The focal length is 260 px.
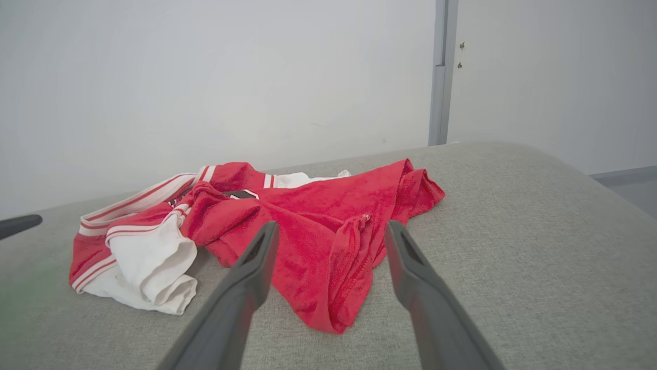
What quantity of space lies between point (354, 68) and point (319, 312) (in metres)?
0.47

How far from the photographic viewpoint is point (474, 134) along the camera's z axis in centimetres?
65.7

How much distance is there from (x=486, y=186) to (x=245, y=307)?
320mm

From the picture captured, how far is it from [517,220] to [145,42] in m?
0.63

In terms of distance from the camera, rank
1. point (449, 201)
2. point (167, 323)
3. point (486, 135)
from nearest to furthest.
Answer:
point (167, 323)
point (449, 201)
point (486, 135)

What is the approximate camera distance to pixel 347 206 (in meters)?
0.26

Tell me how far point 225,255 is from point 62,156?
1.961 feet

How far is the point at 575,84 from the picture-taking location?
2.019ft

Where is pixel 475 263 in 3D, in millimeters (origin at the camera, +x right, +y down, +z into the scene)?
(122, 66, 218)

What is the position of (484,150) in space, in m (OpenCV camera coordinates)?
(0.239, -0.053, 0.399)

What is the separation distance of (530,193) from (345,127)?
0.36 m

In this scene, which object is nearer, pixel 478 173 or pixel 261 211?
pixel 261 211

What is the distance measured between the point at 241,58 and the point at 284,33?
9.4 centimetres

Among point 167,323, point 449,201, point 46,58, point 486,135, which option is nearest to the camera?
point 167,323

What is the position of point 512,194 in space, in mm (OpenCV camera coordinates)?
(209, 11, 295)

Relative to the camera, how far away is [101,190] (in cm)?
59.2

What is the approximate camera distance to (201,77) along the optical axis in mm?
492

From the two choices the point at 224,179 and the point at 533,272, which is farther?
the point at 224,179

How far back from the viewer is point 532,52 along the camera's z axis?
0.57m

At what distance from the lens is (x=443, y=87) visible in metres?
0.57

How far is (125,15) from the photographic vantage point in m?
0.43

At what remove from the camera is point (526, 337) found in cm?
16.6

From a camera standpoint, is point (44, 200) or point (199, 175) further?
point (44, 200)
